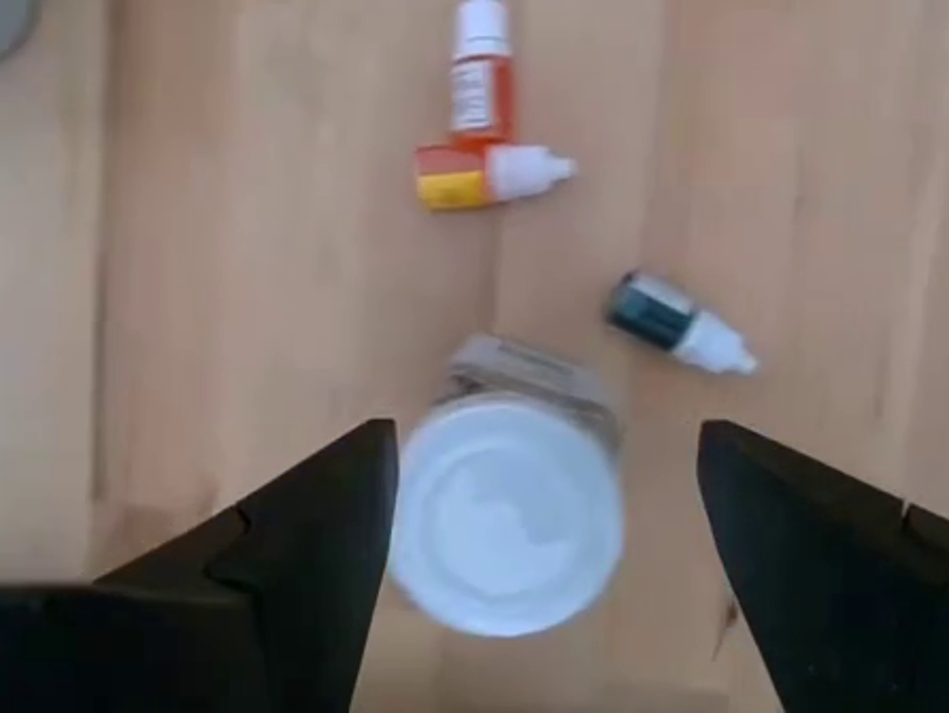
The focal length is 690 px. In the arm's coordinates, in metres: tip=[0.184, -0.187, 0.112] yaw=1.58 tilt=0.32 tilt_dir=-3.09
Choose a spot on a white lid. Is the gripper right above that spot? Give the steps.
White lid: at (507, 511)
Where the gripper would land: (547, 435)
Offset right in the image ~ -0.008 m
Offset up in the image ~ -0.014 m
Image right, in the arm's axes = (cos(yaw), sin(yaw)) = (cos(1.58), sin(1.58)) = (-0.009, 1.000)
Image up, in the arm's axes = (-sin(yaw), cos(yaw)) = (-1.000, -0.009)
Move = offset right * image right + offset up * image up = -0.008 * (-0.009, 1.000) + (-0.014) * (-1.000, -0.009) = (0.014, -0.008) m
New position = tip + move = (0.184, -0.187) + (0.014, -0.008) = (0.198, -0.195) m
Length of the move = sqrt(0.014**2 + (-0.008)**2) = 0.016 m
Lined up (within 0.02 m)? 0.016 < 0.02, so yes
